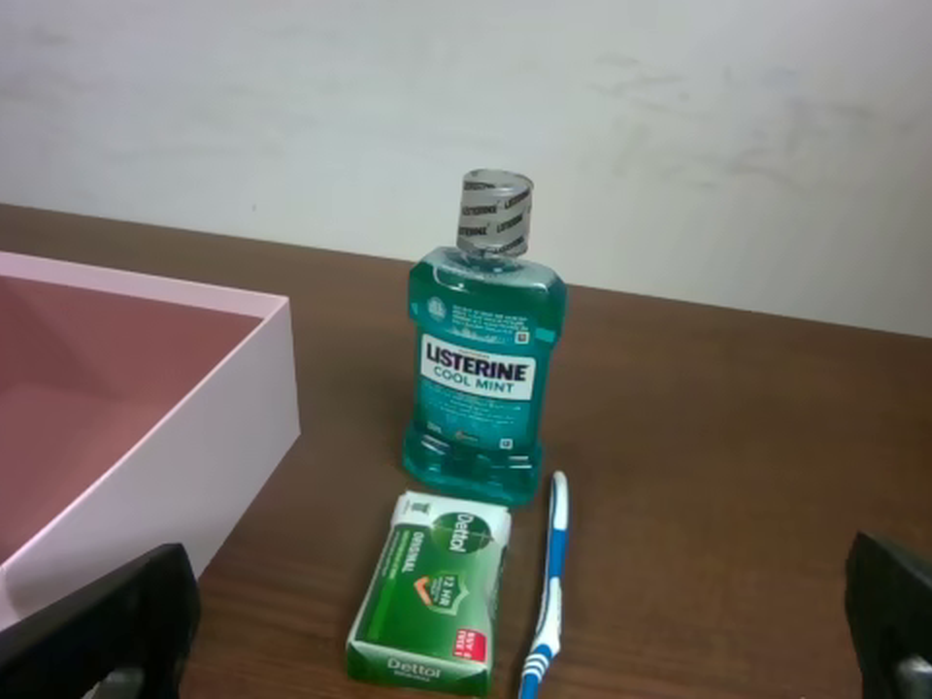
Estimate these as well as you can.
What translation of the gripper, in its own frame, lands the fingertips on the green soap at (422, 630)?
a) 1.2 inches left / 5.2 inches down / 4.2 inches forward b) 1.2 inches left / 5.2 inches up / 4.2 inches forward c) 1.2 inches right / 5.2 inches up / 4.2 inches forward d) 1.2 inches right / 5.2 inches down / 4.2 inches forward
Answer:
a) 1.2 inches left / 5.2 inches down / 4.2 inches forward
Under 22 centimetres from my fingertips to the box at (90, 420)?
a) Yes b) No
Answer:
b) No
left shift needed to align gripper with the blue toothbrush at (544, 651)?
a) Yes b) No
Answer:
b) No
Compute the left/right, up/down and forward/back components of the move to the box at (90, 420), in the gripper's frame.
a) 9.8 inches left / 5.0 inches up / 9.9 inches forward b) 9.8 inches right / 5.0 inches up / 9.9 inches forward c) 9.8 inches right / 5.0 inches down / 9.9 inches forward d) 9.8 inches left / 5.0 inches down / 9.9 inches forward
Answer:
d) 9.8 inches left / 5.0 inches down / 9.9 inches forward
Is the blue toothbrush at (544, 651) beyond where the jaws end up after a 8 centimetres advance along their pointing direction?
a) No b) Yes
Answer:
b) Yes
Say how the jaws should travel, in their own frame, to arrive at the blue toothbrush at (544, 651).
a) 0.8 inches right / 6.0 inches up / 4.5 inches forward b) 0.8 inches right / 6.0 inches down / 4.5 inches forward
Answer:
b) 0.8 inches right / 6.0 inches down / 4.5 inches forward
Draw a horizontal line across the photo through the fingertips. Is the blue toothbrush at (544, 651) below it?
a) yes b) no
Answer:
a) yes
